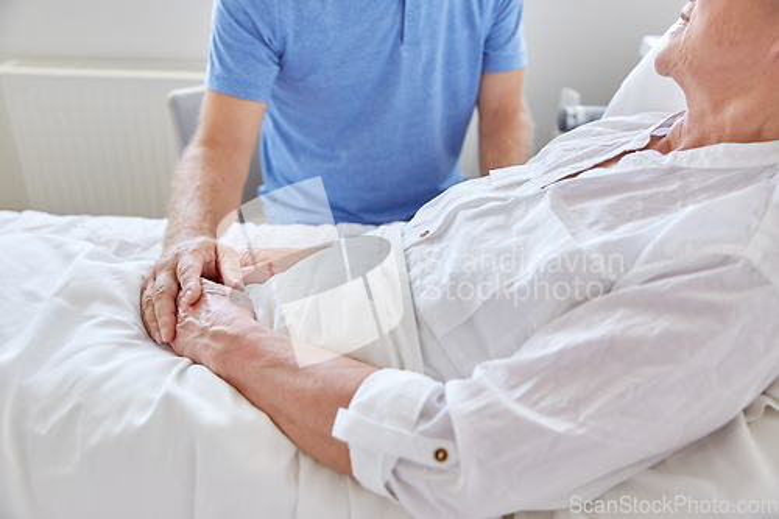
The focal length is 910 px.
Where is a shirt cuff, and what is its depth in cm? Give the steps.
Location: (390, 427)
Edge pixels: (377, 493), (401, 371)
Span in pixels = sqrt((401 - 377)^2 + (493 - 371)^2) = 124 px
True span: about 13.5 cm
Depth = focal length * true span / span in pixels = 910 * 13.5 / 124 = 99.1 cm
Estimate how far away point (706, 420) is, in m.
0.972
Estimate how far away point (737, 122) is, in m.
1.142
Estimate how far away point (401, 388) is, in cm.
101.3
